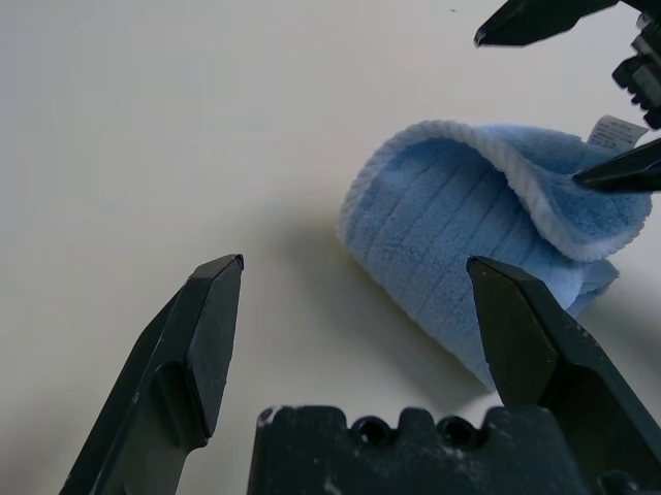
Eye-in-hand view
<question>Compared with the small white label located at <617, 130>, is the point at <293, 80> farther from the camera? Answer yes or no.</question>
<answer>Yes.</answer>
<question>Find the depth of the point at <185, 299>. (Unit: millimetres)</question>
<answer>Close to 92 millimetres.</answer>
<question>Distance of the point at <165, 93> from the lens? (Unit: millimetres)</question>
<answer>I'd say 286 millimetres.</answer>
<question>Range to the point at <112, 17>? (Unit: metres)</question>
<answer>It's roughly 0.322 metres from the lens.</answer>
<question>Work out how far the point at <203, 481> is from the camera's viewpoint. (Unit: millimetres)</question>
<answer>The camera is 169 millimetres from the point at <203, 481>.</answer>
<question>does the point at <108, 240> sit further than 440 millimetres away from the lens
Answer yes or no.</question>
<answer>No.</answer>
